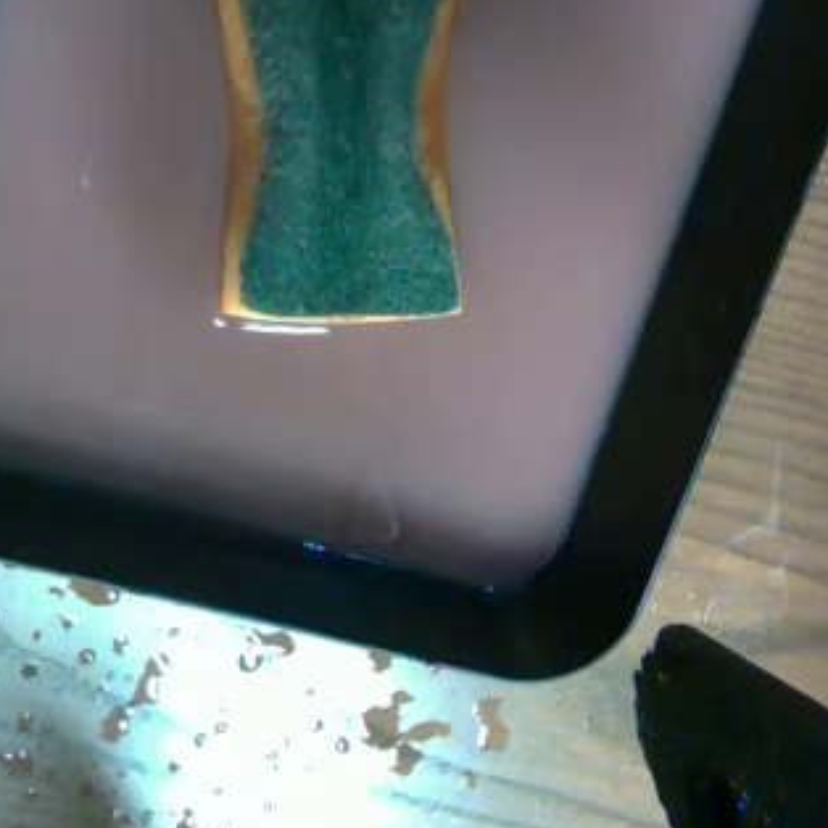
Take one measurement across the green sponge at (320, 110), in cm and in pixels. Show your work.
Actual size ~ 4.6 cm
Edges: (233, 110), (444, 110)
Size in pixels = 444 - 233 = 211 px
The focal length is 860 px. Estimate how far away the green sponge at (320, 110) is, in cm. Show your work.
Depth = focal length * actual size / size in pixels = 860 * 4.6 / 211 = 18.7 cm
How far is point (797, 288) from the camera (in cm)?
22.2
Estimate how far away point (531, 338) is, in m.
0.217
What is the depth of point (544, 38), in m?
0.201
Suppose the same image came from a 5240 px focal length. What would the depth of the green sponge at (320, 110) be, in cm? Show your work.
Depth = focal length * actual size / size in pixels = 5240 * 4.6 / 211 = 114.2 cm
